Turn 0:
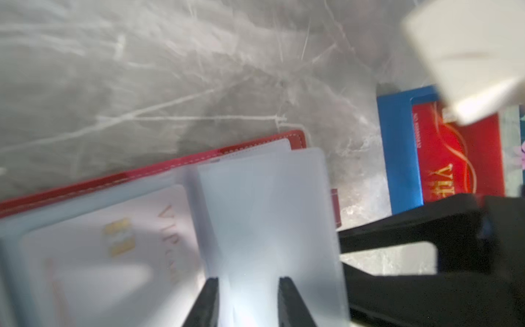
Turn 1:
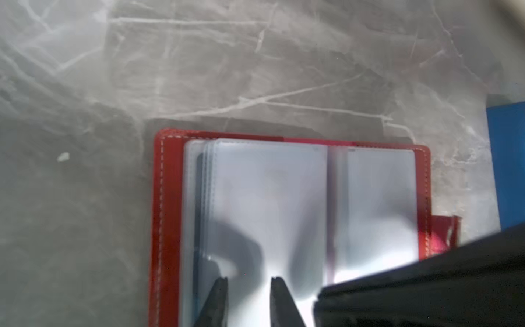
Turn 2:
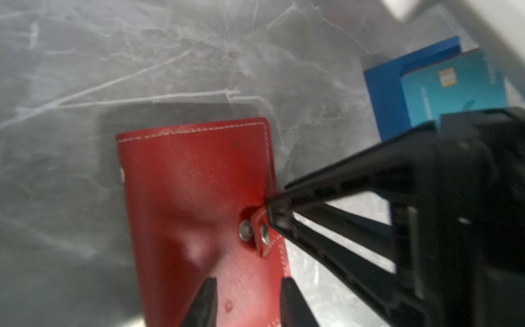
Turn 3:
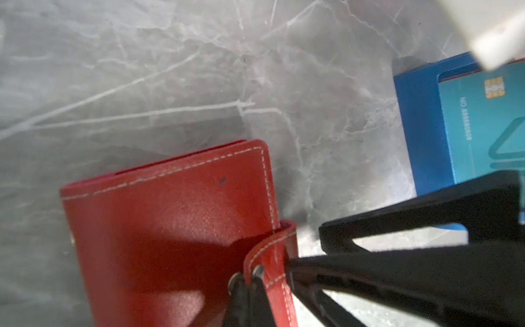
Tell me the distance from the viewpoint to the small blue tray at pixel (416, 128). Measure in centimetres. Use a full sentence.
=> The depth of the small blue tray at pixel (416, 128) is 16.7 centimetres.
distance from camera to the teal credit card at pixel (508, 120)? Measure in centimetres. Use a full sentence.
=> The teal credit card at pixel (508, 120) appears at a camera distance of 15.1 centimetres.
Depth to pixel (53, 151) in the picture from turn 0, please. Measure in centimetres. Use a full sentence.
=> The z-distance from the camera to pixel (53, 151) in the picture from turn 0 is 8.6 centimetres.
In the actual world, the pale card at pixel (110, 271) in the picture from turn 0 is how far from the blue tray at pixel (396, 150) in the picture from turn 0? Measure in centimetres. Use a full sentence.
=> Taking depth into account, the pale card at pixel (110, 271) in the picture from turn 0 and the blue tray at pixel (396, 150) in the picture from turn 0 are 21.1 centimetres apart.
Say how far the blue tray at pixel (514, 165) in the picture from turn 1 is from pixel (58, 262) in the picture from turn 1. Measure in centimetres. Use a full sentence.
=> The straight-line distance between the blue tray at pixel (514, 165) in the picture from turn 1 and pixel (58, 262) in the picture from turn 1 is 27.9 centimetres.
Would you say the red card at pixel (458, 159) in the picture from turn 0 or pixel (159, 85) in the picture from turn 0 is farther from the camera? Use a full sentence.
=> From the camera's viewpoint, the farther of the red card at pixel (458, 159) in the picture from turn 0 and pixel (159, 85) in the picture from turn 0 is the red card at pixel (458, 159) in the picture from turn 0.
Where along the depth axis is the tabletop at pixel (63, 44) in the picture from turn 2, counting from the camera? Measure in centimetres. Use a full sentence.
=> The tabletop at pixel (63, 44) in the picture from turn 2 has a depth from the camera of 10.0 centimetres.
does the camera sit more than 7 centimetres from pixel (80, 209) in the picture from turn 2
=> Yep.
